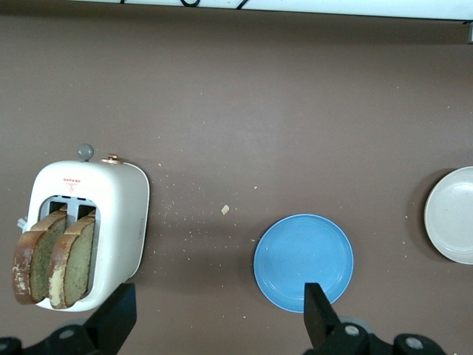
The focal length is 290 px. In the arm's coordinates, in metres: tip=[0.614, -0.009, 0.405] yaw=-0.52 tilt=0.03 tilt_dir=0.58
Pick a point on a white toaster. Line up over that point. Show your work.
White toaster: at (112, 186)
Where the gripper would land: (231, 198)
Gap right in the image ≈ -0.170 m
Gap up in the image ≈ 0.041 m
Image right, in the arm's axes = (cos(yaw), sin(yaw)) = (cos(-0.52), sin(-0.52)) = (0.868, -0.497)
Image up, in the arm's axes = (-sin(yaw), cos(yaw)) = (0.497, 0.868)
Move = gap right × image right + gap up × image up = -0.170 × (0.868, -0.497) + 0.041 × (0.497, 0.868) = (-0.127, 0.120) m
Target = tip + move = (0.614, -0.009) + (-0.127, 0.120) = (0.487, 0.111) m
Distance to move = √((-0.127)² + 0.120²) = 0.175 m
Lined up to begin with (within 0.02 m)? 0.175 ≥ 0.02, so no
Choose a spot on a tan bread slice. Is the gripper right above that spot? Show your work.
Tan bread slice: at (69, 268)
Where the gripper would land: (231, 198)
Gap right in the image ≈ -0.199 m
Gap up in the image ≈ -0.054 m
Image right, in the arm's axes = (cos(yaw), sin(yaw)) = (cos(-0.52), sin(-0.52)) = (0.868, -0.497)
Image up, in the arm's axes = (-sin(yaw), cos(yaw)) = (0.497, 0.868)
Move = gap right × image right + gap up × image up = -0.199 × (0.868, -0.497) + (-0.054) × (0.497, 0.868) = (-0.200, 0.052) m
Target = tip + move = (0.614, -0.009) + (-0.200, 0.052) = (0.414, 0.043) m
Distance to move = √((-0.200)² + 0.052²) = 0.207 m
Lined up (within 0.02 m)? 0.207 ≥ 0.02, so no
